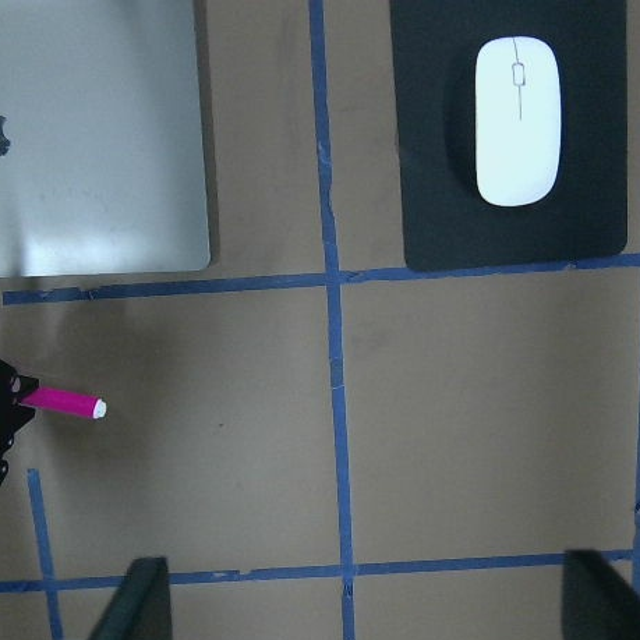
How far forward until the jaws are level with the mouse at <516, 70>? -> 0.300 meters
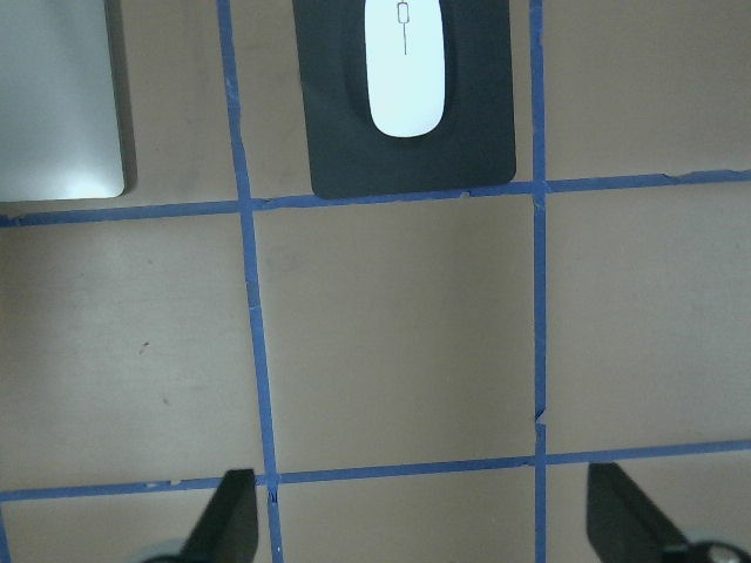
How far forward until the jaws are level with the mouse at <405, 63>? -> 0.261 meters
